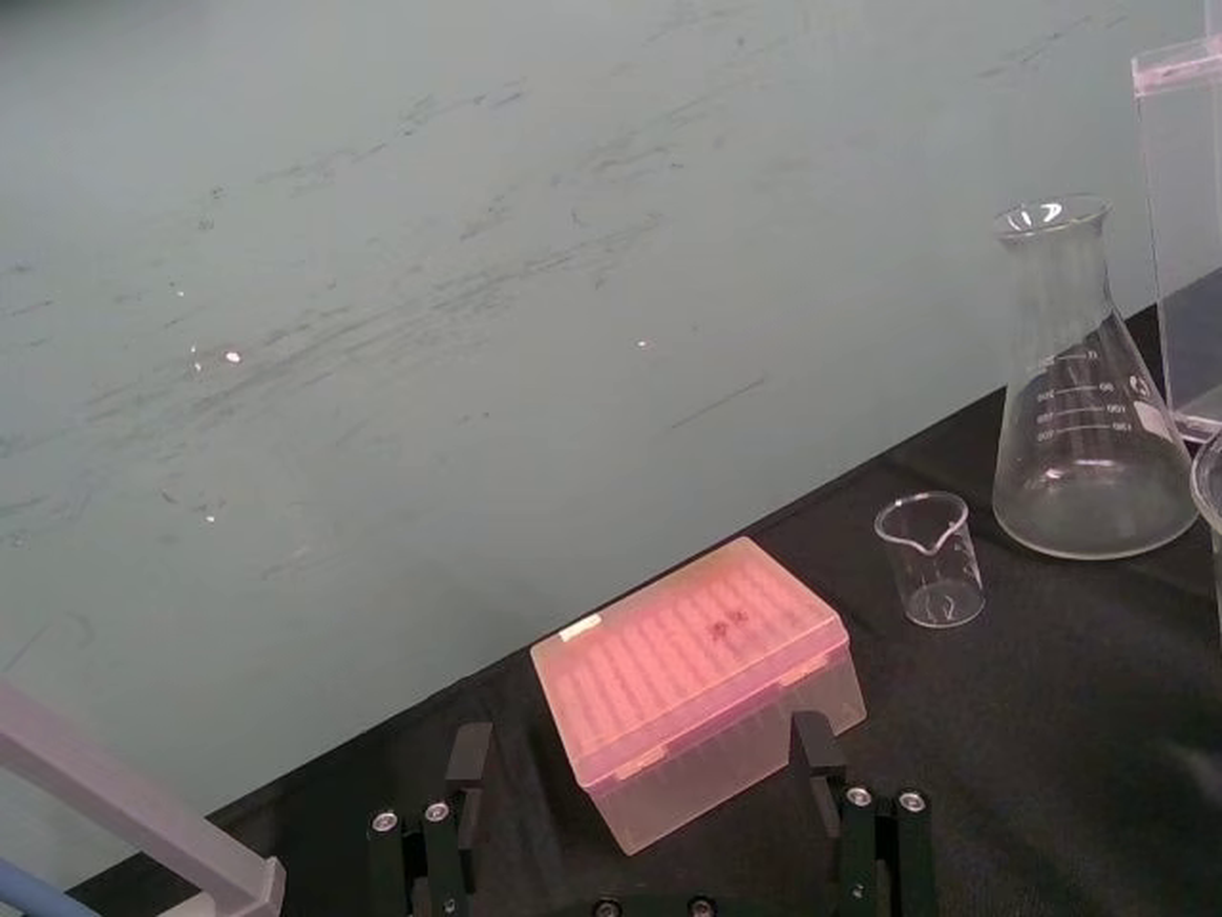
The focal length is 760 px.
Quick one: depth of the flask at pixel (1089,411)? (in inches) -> 12.1
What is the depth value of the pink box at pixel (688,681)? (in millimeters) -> 295
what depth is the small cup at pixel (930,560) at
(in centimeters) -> 31.4
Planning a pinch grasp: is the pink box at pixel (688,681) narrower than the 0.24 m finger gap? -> Yes
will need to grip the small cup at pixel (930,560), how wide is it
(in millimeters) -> 34
